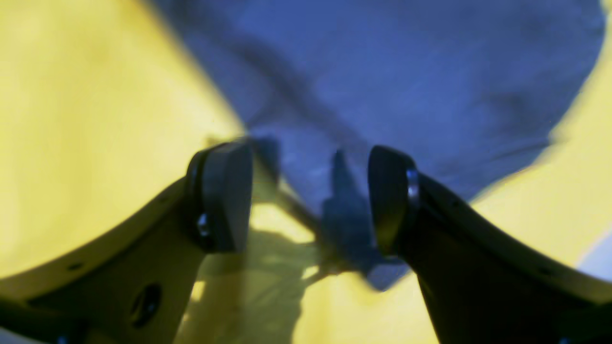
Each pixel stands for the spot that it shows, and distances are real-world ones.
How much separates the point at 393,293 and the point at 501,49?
18.5 cm

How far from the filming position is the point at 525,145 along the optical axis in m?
0.19

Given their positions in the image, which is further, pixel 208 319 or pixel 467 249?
pixel 208 319

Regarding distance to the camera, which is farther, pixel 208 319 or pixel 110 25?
pixel 208 319

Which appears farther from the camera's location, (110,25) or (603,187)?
(603,187)

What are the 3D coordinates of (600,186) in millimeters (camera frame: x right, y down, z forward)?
(269, 13, 235)

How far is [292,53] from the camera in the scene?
0.13 metres

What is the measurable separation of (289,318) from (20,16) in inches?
8.25

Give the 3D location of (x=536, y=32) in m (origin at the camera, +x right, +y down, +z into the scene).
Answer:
(0.150, -0.091, 0.168)

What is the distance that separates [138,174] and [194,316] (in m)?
0.09

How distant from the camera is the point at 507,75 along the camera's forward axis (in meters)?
0.17

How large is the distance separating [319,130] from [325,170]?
0.02m

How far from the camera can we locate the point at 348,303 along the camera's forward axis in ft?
0.64

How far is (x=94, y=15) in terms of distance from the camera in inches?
4.25

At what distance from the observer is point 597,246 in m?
0.26

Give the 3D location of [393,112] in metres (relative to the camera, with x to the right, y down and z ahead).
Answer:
(0.051, -0.036, 0.156)

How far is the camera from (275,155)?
5.67 inches

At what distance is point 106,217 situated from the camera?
13.0 centimetres

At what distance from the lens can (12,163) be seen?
0.11 metres

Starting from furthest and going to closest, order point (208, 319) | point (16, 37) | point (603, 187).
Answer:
point (603, 187), point (208, 319), point (16, 37)

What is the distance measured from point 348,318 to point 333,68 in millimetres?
178

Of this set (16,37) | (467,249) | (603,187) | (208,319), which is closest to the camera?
(467,249)

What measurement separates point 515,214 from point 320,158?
0.18 meters
